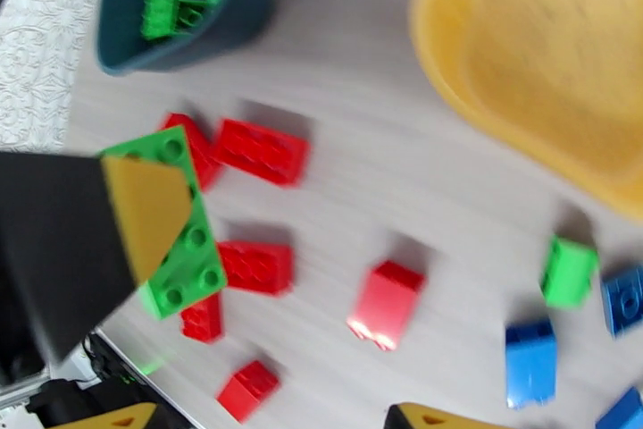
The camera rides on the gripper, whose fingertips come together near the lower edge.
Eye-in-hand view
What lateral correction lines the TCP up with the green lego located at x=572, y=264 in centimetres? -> The lateral move that lines the hand up with the green lego located at x=572, y=264 is 14.1 cm right.
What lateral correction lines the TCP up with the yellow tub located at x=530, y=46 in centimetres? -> The lateral move that lines the hand up with the yellow tub is 13.8 cm right.
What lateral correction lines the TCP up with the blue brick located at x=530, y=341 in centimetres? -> The lateral move that lines the hand up with the blue brick located at x=530, y=341 is 12.9 cm right.
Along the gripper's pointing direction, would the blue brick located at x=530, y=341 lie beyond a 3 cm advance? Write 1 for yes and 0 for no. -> 1
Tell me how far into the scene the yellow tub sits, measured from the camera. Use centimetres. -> Looking through the camera, the yellow tub is about 15.3 cm away.
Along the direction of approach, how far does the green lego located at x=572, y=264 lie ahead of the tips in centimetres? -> To be level with the green lego located at x=572, y=264, the gripper must still advance 6.4 cm.
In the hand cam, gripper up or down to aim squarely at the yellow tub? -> To point straight at the yellow tub, the robot's hand shifts in its camera picture up.
